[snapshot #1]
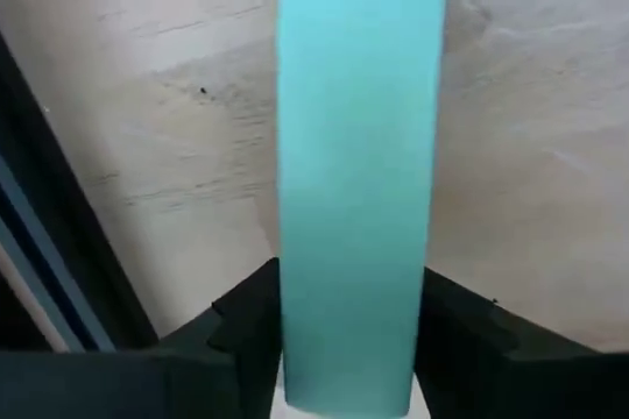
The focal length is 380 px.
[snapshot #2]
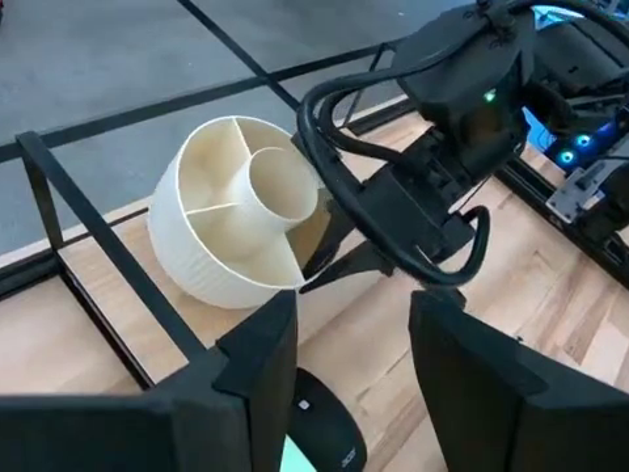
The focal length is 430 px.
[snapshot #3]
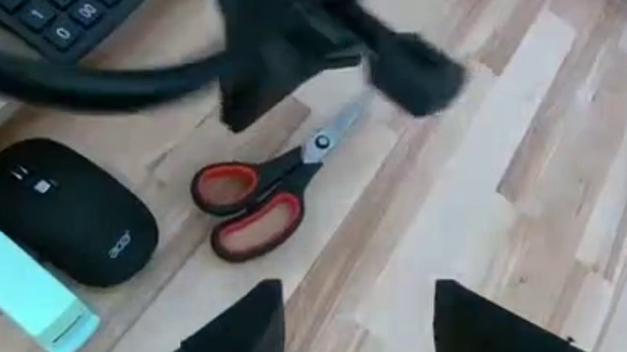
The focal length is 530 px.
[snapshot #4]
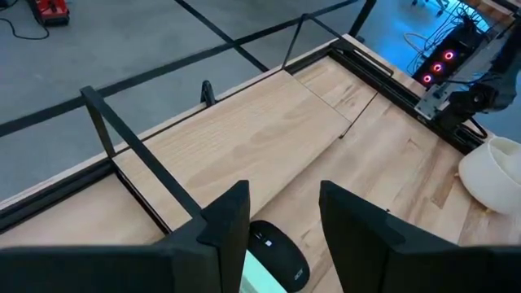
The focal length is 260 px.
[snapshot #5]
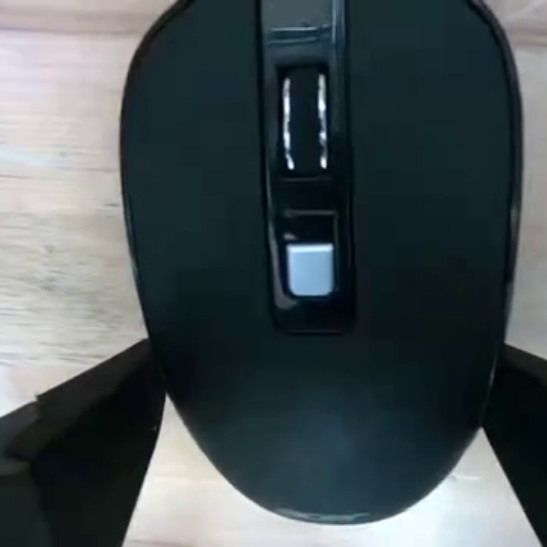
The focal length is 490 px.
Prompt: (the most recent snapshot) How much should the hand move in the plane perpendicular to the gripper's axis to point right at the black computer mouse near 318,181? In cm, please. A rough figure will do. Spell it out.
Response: left: zero centimetres, up: four centimetres

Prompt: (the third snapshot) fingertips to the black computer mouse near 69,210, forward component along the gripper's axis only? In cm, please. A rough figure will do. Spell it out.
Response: twenty-one centimetres

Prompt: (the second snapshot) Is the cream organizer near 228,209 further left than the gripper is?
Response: yes

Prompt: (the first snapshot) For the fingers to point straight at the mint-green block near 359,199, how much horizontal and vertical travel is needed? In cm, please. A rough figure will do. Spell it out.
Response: right: zero centimetres, up: three centimetres

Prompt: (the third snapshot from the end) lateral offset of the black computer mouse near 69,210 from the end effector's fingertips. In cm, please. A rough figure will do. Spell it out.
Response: left: sixteen centimetres

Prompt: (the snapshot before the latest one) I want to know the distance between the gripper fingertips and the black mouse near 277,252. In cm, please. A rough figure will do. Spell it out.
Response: thirty centimetres

